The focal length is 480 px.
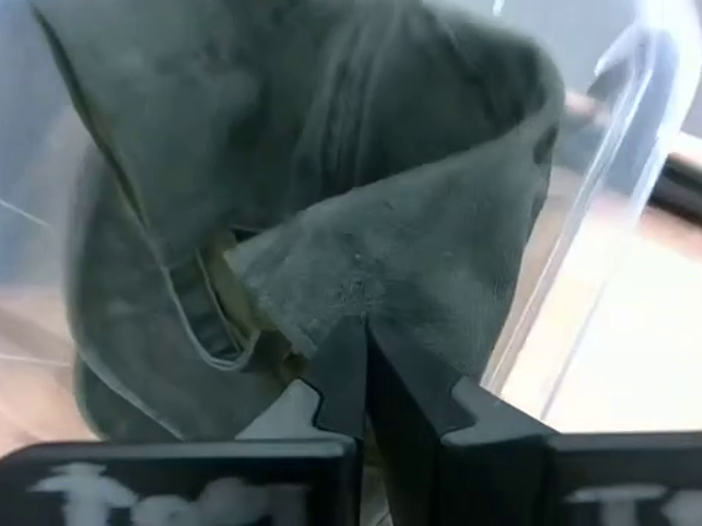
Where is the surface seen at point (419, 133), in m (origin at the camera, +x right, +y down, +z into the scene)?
(0.020, -0.039, 0.142)

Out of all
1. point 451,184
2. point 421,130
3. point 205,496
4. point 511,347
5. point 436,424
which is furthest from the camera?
point 511,347

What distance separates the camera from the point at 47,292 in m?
0.272

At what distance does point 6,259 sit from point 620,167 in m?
0.360

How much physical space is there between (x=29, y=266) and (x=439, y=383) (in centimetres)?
29.0

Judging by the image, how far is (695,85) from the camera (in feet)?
0.873

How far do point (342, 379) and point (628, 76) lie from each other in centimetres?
28.0

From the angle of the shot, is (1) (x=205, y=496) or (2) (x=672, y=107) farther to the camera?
(2) (x=672, y=107)

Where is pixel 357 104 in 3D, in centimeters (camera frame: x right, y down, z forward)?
(0.2, -4.8, 14.4)

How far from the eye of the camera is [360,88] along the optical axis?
0.470 feet

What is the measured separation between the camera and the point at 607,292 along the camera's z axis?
0.828ft

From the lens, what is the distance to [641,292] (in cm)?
25.1

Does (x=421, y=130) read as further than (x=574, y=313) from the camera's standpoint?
No

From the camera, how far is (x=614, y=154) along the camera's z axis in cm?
26.4

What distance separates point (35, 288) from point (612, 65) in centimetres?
36.0

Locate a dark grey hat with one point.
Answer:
(344,174)

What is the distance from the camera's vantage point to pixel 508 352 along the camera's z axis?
0.818ft

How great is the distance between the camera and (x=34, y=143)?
0.956 feet
